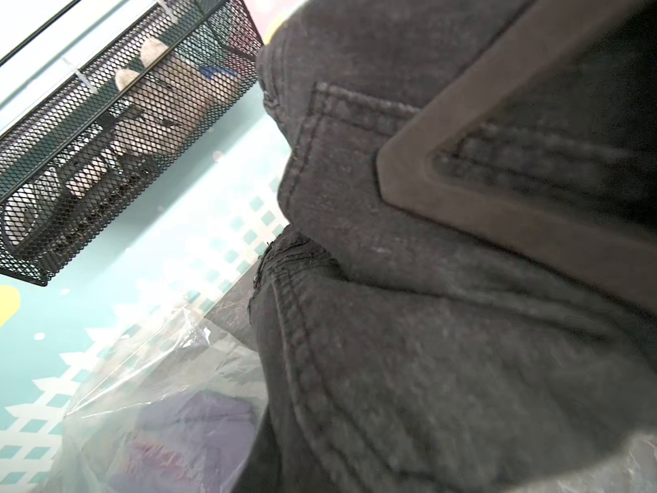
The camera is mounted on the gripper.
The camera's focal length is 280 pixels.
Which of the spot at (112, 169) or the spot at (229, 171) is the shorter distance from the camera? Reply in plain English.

The spot at (112, 169) is the nearer one.

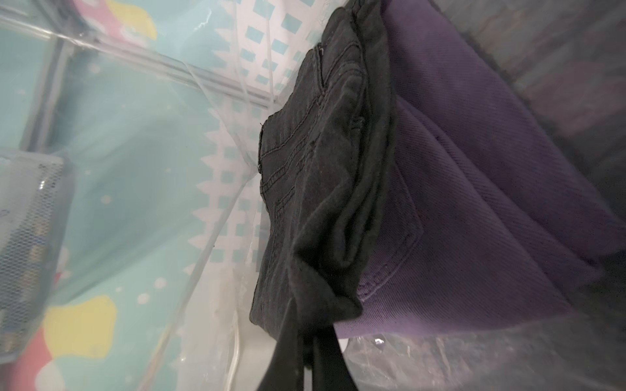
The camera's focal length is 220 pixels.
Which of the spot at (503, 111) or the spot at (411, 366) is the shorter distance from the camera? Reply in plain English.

The spot at (503, 111) is the nearer one.

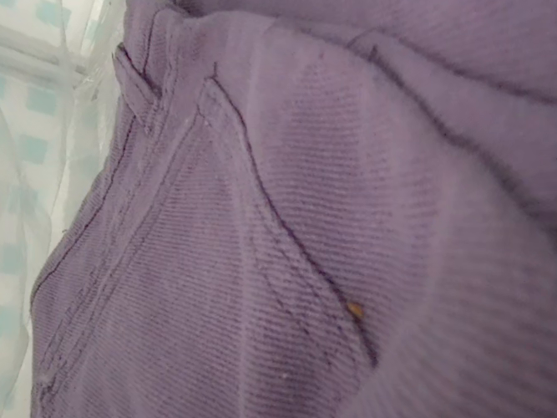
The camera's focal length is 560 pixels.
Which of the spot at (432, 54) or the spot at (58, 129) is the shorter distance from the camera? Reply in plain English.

The spot at (432, 54) is the nearer one.

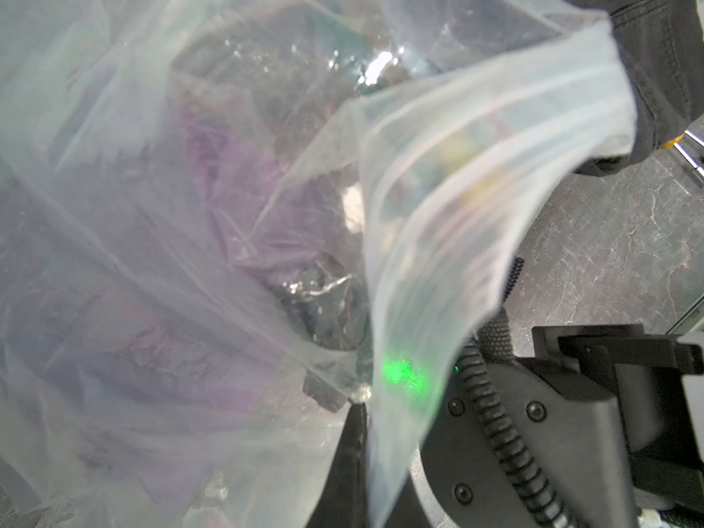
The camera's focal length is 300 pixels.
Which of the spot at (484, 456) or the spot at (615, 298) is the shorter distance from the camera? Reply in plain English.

The spot at (484, 456) is the nearer one.

